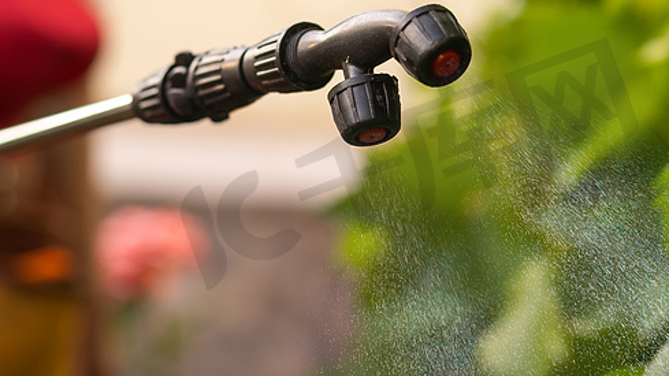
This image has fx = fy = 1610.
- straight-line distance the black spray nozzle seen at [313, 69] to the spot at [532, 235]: 0.128 metres.
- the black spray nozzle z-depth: 0.659 metres.
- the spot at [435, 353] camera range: 0.584 metres.
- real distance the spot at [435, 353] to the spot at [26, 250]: 1.155 metres.
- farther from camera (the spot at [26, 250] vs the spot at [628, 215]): The spot at [26, 250].
